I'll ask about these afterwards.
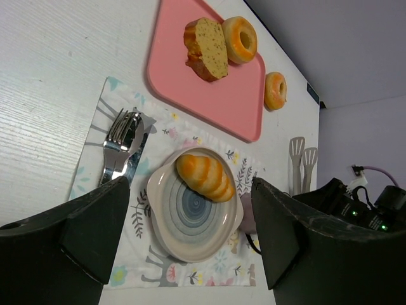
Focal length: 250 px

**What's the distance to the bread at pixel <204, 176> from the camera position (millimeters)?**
approximately 386 millimeters

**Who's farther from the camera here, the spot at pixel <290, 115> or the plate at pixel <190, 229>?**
the spot at pixel <290, 115>

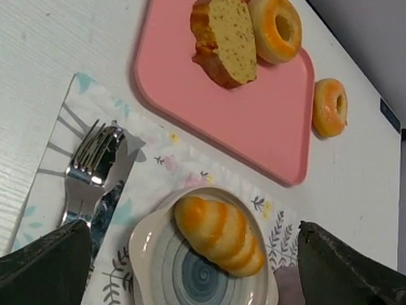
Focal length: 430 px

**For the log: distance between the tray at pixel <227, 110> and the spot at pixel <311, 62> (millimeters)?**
approximately 219 millimeters

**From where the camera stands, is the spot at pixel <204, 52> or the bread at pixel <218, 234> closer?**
the bread at pixel <218, 234>

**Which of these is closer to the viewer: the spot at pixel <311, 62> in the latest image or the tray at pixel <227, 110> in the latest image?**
the tray at pixel <227, 110> in the latest image

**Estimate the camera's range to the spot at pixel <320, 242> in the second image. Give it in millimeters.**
approximately 120 millimeters

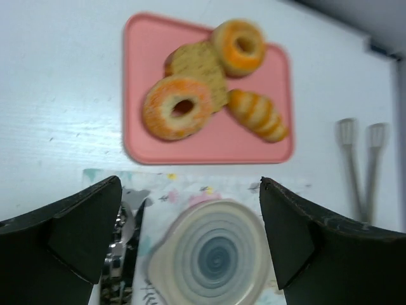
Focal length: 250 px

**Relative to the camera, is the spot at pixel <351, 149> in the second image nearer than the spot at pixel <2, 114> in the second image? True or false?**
false

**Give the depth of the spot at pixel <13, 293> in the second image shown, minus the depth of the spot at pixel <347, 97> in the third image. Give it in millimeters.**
-473 millimeters

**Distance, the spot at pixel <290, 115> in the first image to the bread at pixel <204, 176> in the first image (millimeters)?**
approximately 441 millimeters

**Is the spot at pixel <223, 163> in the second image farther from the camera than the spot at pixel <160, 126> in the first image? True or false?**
true

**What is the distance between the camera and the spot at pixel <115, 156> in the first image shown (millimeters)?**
approximately 325 millimeters

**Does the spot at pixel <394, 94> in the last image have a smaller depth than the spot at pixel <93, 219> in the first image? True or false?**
false

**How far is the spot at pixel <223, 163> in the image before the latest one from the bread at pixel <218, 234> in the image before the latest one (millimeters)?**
approximately 110 millimeters

